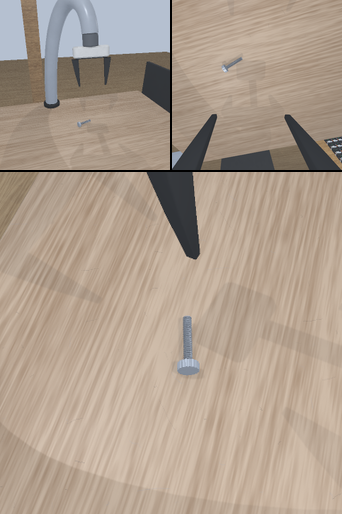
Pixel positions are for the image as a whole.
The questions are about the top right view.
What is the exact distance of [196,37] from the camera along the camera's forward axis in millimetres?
258

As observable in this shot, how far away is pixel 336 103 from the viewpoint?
49.5 centimetres

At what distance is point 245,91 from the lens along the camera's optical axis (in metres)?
0.377

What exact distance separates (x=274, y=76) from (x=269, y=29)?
0.147m

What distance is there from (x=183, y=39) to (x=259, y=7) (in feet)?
0.711

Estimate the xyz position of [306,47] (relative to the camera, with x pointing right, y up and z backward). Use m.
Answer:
(0.145, 0.114, -0.338)

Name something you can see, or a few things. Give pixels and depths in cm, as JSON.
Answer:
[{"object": "bolt", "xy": [226, 67], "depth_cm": 30.0}]

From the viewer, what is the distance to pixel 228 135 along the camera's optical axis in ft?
1.617

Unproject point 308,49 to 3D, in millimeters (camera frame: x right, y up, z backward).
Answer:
(151, 107, -344)

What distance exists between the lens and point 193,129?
0.430 meters

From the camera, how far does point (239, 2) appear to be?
0.244 metres

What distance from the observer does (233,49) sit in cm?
29.4

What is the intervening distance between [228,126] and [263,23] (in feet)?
1.420

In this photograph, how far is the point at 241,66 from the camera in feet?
1.066
